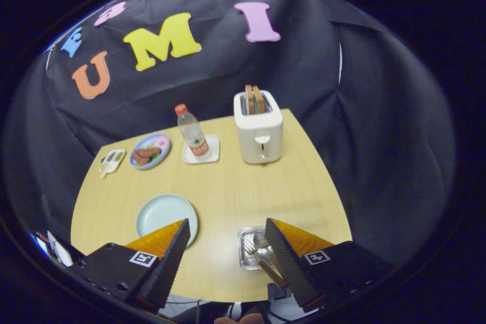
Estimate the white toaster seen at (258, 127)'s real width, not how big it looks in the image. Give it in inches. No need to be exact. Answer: 5 in, roughly.
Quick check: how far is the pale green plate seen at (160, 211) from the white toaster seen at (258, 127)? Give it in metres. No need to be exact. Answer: About 0.39 m.
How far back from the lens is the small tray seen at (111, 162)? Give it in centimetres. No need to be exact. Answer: About 59 cm.
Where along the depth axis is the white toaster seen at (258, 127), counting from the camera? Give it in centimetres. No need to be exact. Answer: 35 cm, roughly.
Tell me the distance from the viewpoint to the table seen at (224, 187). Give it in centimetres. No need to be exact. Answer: About 44 cm.
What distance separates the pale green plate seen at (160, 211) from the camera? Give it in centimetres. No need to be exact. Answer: Depth: 40 cm.
